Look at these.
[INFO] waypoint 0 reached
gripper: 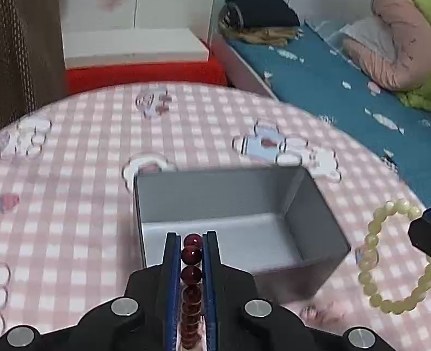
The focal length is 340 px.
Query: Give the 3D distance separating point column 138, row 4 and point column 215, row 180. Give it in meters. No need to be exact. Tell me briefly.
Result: Looks like 1.42m.
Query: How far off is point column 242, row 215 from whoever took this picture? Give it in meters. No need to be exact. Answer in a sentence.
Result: It's roughly 0.31m from the lens.
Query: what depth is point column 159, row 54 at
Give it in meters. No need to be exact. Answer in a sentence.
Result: It's about 1.30m away.
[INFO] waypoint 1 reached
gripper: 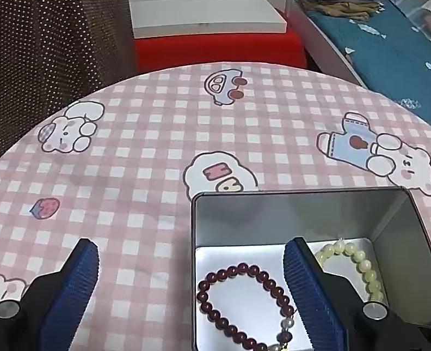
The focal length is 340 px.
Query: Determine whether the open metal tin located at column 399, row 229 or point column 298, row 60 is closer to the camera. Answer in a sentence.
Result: It's the open metal tin located at column 399, row 229.
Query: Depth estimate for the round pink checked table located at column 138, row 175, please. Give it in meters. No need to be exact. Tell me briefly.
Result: 0.29m or so.
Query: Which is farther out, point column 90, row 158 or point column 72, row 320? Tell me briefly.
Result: Point column 90, row 158, by depth.
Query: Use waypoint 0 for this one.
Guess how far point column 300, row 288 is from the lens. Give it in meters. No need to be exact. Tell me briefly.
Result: Roughly 0.24m.
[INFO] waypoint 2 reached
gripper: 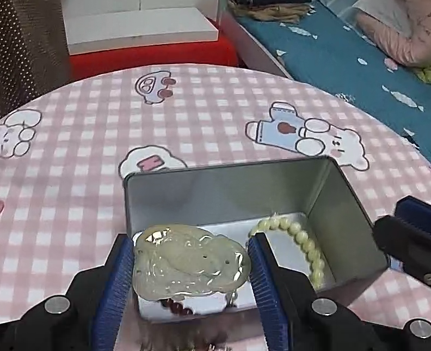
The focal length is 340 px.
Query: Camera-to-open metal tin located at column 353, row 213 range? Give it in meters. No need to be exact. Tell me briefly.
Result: Approximately 0.21m.
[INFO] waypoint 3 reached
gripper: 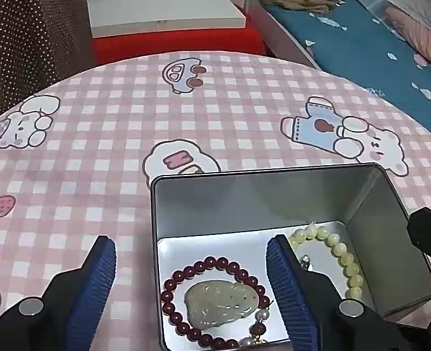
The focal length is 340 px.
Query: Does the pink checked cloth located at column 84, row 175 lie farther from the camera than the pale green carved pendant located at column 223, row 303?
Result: Yes.
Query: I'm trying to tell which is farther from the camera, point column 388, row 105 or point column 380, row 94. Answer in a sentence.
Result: The more distant is point column 380, row 94.
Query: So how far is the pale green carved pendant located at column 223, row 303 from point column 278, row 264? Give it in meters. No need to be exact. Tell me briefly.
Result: 0.10m or so.
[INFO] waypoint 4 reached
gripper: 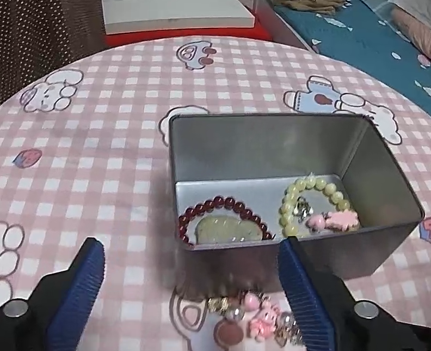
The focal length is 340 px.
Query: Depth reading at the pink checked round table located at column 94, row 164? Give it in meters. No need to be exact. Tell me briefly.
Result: Somewhere near 0.26m.
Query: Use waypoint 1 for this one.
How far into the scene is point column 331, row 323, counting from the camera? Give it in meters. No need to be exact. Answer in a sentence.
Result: I'd say 0.08m.
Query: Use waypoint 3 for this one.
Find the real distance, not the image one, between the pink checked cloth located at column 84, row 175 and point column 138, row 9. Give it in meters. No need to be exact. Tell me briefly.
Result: Close to 1.20m.
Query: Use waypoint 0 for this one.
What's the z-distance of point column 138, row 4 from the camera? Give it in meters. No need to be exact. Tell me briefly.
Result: Roughly 1.39m from the viewpoint.
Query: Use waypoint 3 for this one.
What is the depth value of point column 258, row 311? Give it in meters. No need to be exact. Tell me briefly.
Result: Roughly 0.20m.
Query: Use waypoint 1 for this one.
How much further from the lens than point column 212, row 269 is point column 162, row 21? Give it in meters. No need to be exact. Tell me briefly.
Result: 0.96m farther.
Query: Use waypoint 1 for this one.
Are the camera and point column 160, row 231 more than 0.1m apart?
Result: Yes.
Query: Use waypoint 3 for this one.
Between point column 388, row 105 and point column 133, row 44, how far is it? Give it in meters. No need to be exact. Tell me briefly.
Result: Looks like 1.01m.
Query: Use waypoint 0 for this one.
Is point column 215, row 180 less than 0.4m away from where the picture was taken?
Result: Yes.
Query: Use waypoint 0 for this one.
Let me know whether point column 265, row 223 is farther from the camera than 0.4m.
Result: No.
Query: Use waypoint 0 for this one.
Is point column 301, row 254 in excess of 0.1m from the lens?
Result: Yes.
